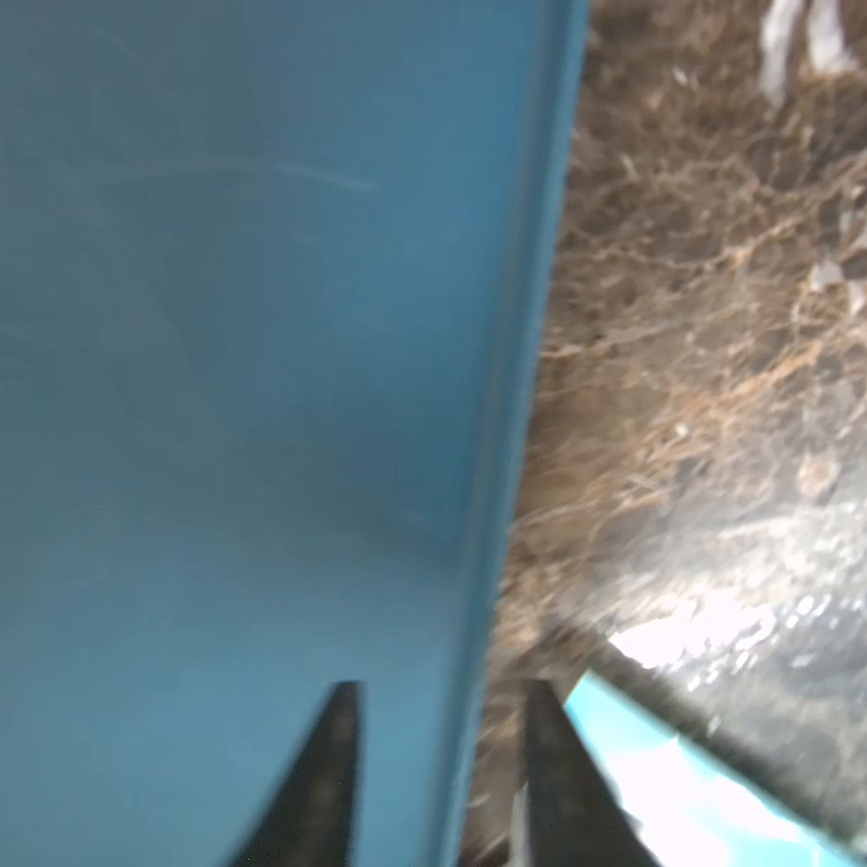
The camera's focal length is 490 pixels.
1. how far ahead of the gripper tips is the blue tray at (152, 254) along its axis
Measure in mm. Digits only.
59
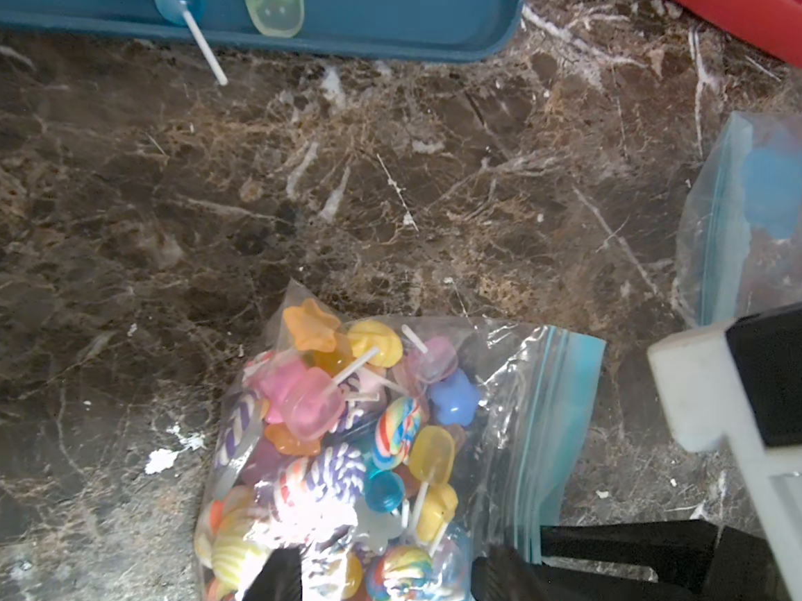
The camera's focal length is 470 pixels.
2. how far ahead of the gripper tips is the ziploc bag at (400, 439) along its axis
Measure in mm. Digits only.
75
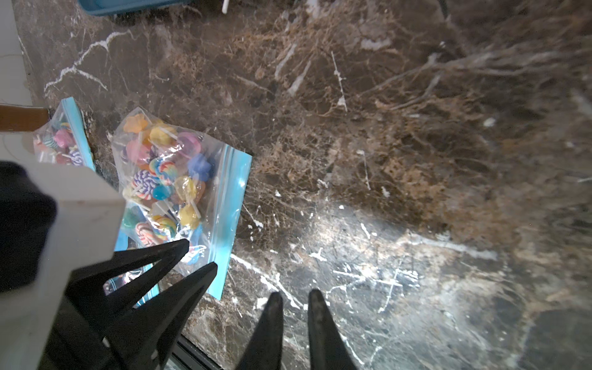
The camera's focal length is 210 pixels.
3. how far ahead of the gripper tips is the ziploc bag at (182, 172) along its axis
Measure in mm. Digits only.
115
